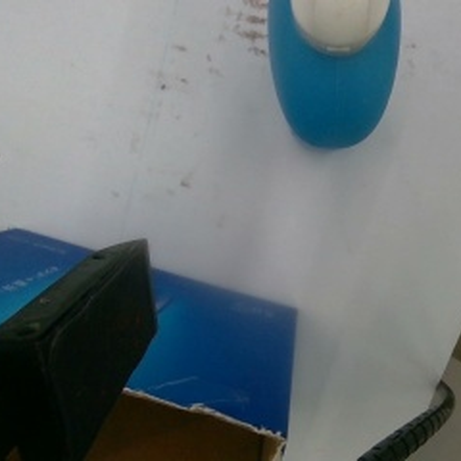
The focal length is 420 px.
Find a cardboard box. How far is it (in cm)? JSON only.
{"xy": [202, 408], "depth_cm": 18.8}
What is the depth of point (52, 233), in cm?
33.7
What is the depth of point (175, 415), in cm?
31.5
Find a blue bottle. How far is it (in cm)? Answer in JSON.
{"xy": [335, 37], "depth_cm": 13.5}
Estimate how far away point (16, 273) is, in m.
0.258
